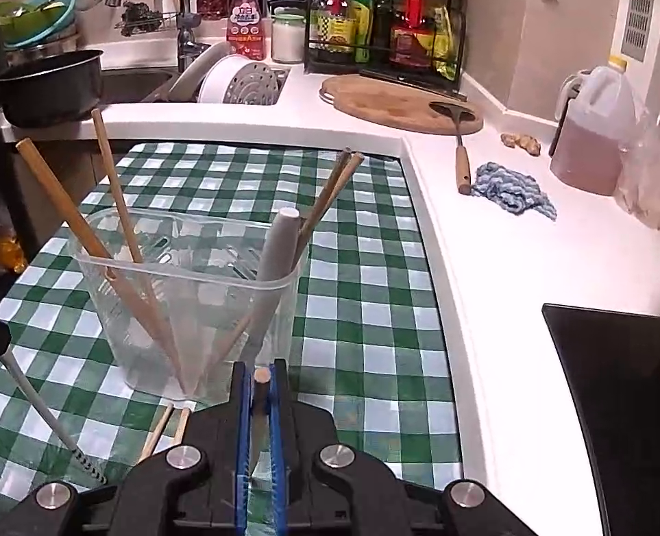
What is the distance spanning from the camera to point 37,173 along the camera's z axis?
8.13 inches

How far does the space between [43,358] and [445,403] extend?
1.237 ft

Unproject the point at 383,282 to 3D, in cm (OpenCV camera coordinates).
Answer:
(6.1, 1.6, 47.3)

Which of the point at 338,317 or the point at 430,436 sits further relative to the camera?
the point at 338,317

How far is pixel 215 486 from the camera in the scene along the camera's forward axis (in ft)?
0.234

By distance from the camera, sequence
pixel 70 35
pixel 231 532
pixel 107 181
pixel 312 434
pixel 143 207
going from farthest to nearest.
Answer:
pixel 70 35 → pixel 107 181 → pixel 143 207 → pixel 312 434 → pixel 231 532

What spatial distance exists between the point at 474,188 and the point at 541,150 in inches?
13.26

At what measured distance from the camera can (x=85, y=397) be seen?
0.304 meters

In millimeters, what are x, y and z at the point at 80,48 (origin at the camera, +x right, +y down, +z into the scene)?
(-751, -707, 1020)

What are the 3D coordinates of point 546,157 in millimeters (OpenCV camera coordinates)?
(438, -215, 739)

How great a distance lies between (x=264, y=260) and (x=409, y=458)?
20.4 centimetres

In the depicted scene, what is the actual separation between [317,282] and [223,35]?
944mm

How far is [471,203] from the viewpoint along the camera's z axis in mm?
533

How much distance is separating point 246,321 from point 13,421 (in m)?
0.237

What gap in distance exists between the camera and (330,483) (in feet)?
0.248

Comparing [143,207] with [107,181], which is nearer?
[143,207]

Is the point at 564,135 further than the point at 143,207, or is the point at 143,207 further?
the point at 564,135

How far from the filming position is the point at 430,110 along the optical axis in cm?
77.5

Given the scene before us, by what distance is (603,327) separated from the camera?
1.210 feet

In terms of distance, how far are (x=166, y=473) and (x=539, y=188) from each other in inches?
24.66

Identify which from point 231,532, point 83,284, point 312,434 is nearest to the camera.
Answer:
point 231,532

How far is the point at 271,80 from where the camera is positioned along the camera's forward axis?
33.49 inches

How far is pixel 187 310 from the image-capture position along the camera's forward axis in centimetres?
25.1
